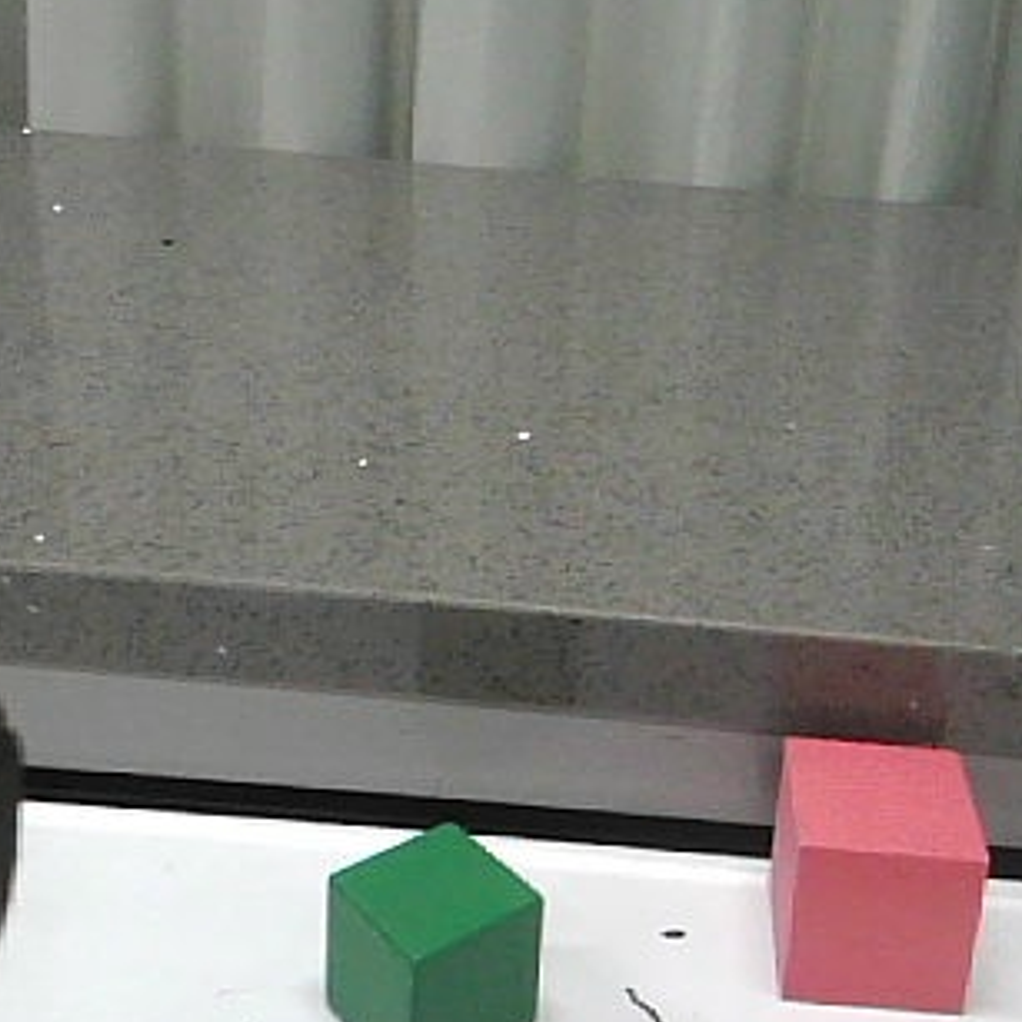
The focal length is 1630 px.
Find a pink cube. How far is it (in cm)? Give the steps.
Pixel: (877, 853)
Edge pixels: (869, 1002), (889, 747)
Apparent size = √((889 - 869)² + (1002 - 747)²) = 256 px
Physical size ≈ 8.2 cm
Distance = focal length · physical size / apparent size = 1630 · 8.2 / 256 = 52.2 cm
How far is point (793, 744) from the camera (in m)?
0.563
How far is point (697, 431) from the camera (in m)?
0.735
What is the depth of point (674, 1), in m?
1.163
